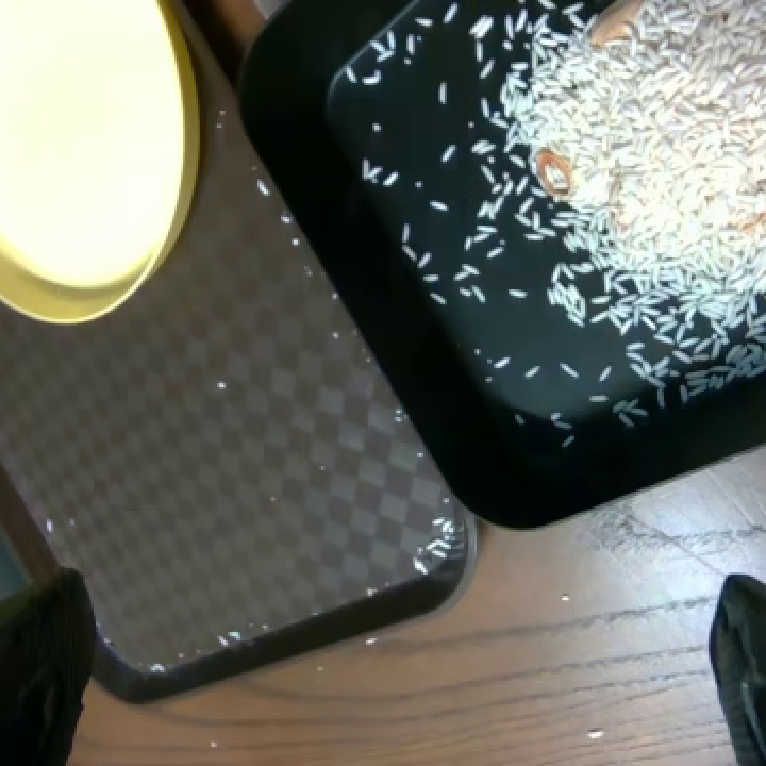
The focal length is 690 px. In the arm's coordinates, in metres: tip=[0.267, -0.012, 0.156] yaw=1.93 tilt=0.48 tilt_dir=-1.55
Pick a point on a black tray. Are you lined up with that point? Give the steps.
Black tray: pixel (524, 481)
Spot straight below the gripper: (608, 366)
Offset right in the picture ≈ -0.024 m
Offset up in the picture ≈ -0.044 m
Picture right, in the arm's axes = (cos(yaw), sin(yaw)) = (cos(1.93), sin(1.93)) = (-0.352, 0.936)
Picture up, in the arm's axes = (-sin(yaw), cos(yaw)) = (-0.936, -0.352)
Move = offset right * picture right + offset up * picture up = -0.024 * (-0.352, 0.936) + (-0.044) * (-0.936, -0.352) = (0.050, -0.007) m
Target = tip + move = (0.267, -0.012) + (0.050, -0.007) = (0.317, -0.019) m
Distance to move = sqrt(0.050^2 + (-0.007)^2) = 0.050 m
Lined up (within 0.02 m)? 0.050 >= 0.02, so no
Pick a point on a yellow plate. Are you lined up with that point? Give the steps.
Yellow plate: pixel (47, 81)
Spot straight below the gripper: (608, 366)
Offset right in the picture ≈ -0.261 m
Offset up in the picture ≈ 0.105 m
Picture right, in the arm's axes = (cos(yaw), sin(yaw)) = (cos(1.93), sin(1.93)) = (-0.352, 0.936)
Picture up, in the arm's axes = (-sin(yaw), cos(yaw)) = (-0.936, -0.352)
Move = offset right * picture right + offset up * picture up = -0.261 * (-0.352, 0.936) + 0.105 * (-0.936, -0.352) = (-0.006, -0.281) m
Target = tip + move = (0.267, -0.012) + (-0.006, -0.281) = (0.261, -0.293) m
Distance to move = sqrt((-0.006)^2 + (-0.281)^2) = 0.281 m
Lined up (within 0.02 m)? 0.281 >= 0.02, so no
